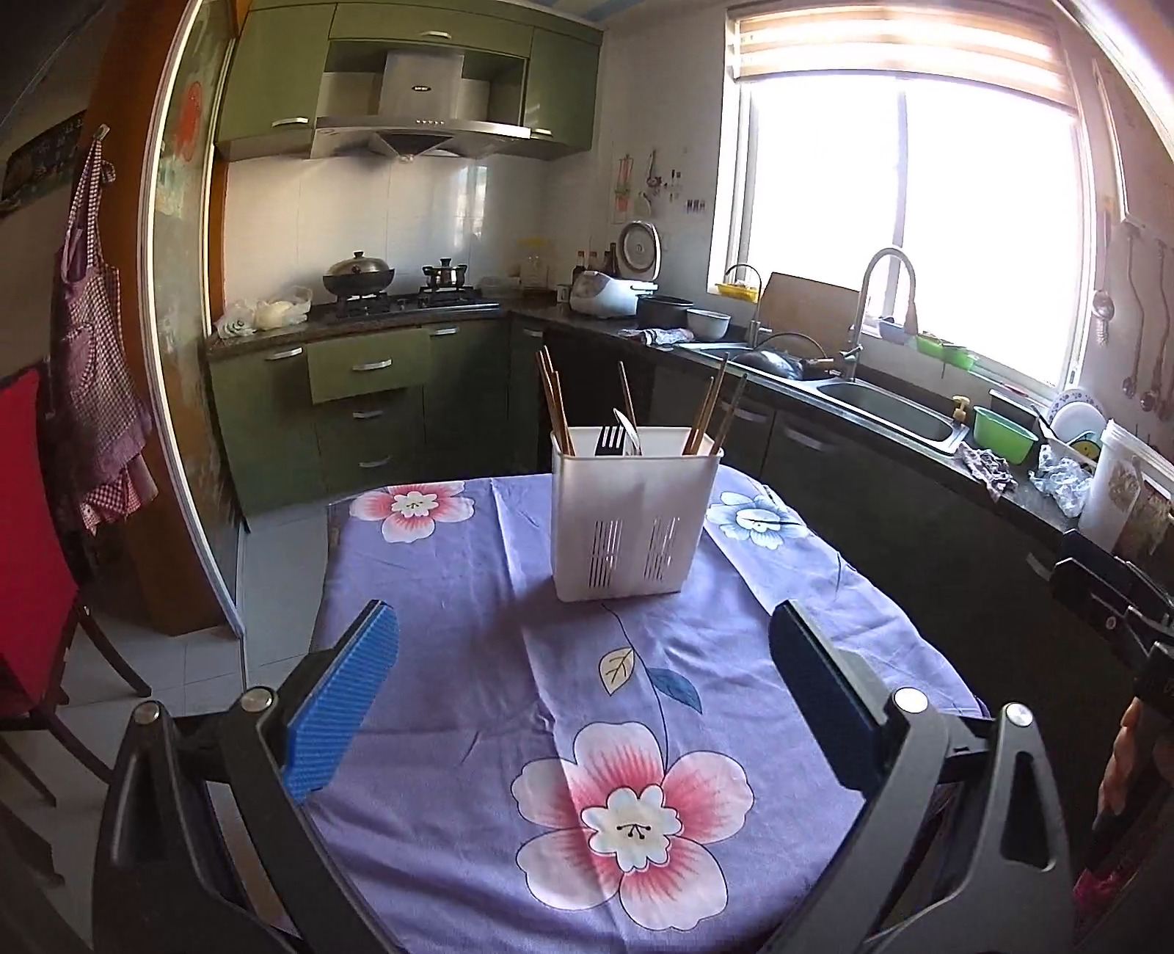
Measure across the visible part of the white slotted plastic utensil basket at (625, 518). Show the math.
Real size ≈ 13.8 cm
Edge pixels: (552, 514), (704, 514)
Size in the image = 704 - 552 = 152 px
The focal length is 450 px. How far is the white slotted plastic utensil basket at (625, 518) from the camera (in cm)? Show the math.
Distance from the camera = focal length × real size / size in the image = 450 × 13.8 / 152 = 40.9 cm
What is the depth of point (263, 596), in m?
1.253
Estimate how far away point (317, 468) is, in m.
1.618
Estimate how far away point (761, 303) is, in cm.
143.3
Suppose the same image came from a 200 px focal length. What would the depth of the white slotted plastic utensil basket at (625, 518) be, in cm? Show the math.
Distance from the camera = focal length × real size / size in the image = 200 × 13.8 / 152 = 18.2 cm
